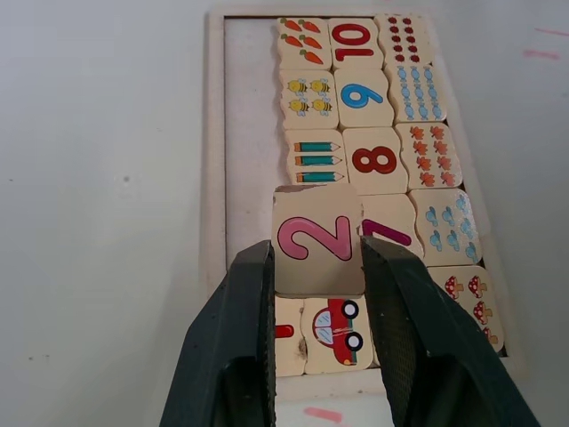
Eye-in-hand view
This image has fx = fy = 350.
Compute the depth of the spot at column 345, row 95 in camera coordinates. Measure in cm. Answer in JSON.
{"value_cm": 17.6}
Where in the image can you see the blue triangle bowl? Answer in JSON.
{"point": null}
What's the range from the camera to the puzzle board located at column 251, row 116? Measure in cm. Answer in JSON.
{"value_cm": 17.2}
I'd like the distance from the camera to the spot at column 254, row 18. Measure in cm. Answer in JSON.
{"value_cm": 19.5}
Where in the image can you see the can? Answer in JSON.
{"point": null}
